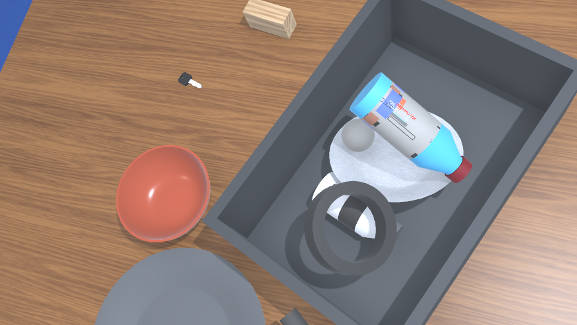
Question: Farther one, the bowl at pixel column 163, row 193 or the bottle at pixel column 409, row 128?
Answer: bowl

Question: Report the point-to-point distance between the surface at column 394, row 189 and the bowl at pixel column 163, row 193. Give it in cm. Number only.
Answer: 33.2

Question: Tell me the distance between the surface at column 218, row 271 and the ball at pixel column 357, row 135. Give it in cm. Number only.
Answer: 25.2

